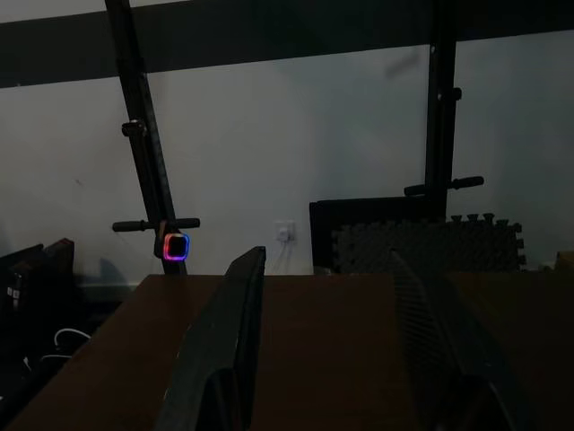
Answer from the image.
distance camera pixel <487, 356>
Answer:
Maybe 6.9 centimetres.
Pixel <137, 111> or pixel <74, 373>: which one is nearer the camera?
Answer:
Pixel <74, 373>, by the look of it.
Depth to pixel <82, 417>, please.
Answer:
Looks like 29.4 centimetres.
Does the camera see pixel <455, 187> at a greater distance than pixel <117, 352>?
Answer:
yes
Camera distance of pixel <409, 303>?
Answer:
That's 9.3 centimetres.
